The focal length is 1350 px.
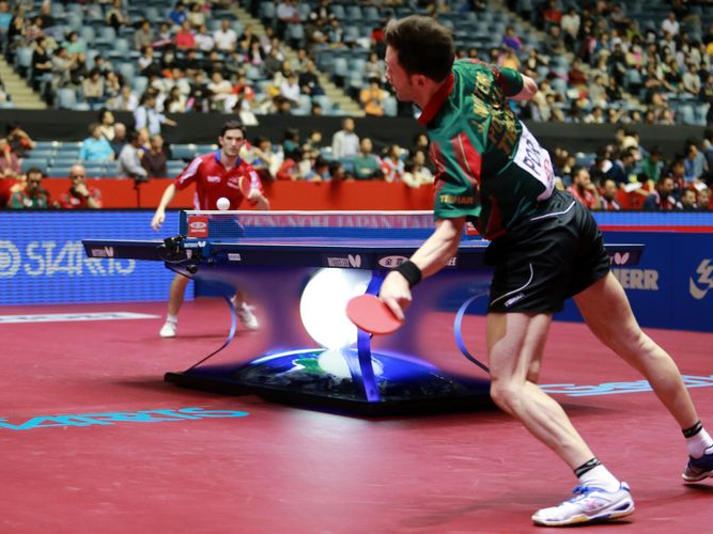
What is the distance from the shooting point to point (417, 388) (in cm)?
787

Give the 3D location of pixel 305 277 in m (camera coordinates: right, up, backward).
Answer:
(-0.32, -0.06, -8.44)

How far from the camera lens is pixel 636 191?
20.2 metres

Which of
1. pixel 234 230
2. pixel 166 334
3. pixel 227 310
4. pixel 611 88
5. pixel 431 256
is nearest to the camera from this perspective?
pixel 431 256

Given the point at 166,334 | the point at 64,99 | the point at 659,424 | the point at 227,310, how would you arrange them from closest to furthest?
1. the point at 659,424
2. the point at 166,334
3. the point at 227,310
4. the point at 64,99

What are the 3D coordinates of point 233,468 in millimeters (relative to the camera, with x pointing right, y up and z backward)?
(-534, -876, -5879)

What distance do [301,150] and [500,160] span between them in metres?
14.1

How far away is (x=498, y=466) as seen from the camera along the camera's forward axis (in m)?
5.98

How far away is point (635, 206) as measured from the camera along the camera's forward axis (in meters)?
20.2

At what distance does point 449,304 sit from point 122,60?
47.6 ft

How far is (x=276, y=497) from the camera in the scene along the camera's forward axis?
5256 millimetres

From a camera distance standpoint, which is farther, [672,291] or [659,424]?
[672,291]

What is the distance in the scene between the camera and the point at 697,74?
28.4 metres

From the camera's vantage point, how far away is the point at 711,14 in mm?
31897

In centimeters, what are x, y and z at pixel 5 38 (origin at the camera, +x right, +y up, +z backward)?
(-556, 362, -2148)

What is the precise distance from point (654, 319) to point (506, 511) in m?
8.92

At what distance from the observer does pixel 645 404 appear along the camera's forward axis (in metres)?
7.98

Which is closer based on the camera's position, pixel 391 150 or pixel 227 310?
pixel 227 310

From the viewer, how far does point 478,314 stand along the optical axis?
14796mm

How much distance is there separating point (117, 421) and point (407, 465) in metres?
1.96

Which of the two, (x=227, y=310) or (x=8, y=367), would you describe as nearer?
(x=8, y=367)

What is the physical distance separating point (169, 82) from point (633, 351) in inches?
638

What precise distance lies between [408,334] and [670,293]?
20.3 feet
